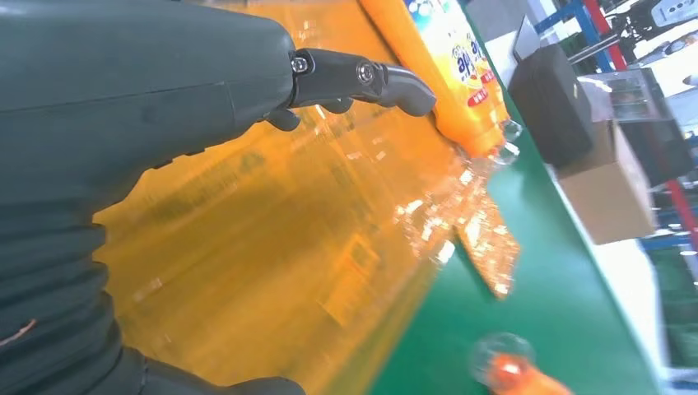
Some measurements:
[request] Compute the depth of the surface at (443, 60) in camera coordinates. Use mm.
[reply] 423
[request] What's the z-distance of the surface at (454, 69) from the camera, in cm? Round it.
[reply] 43
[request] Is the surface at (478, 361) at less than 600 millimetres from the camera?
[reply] yes
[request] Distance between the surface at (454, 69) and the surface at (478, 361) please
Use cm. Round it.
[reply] 34
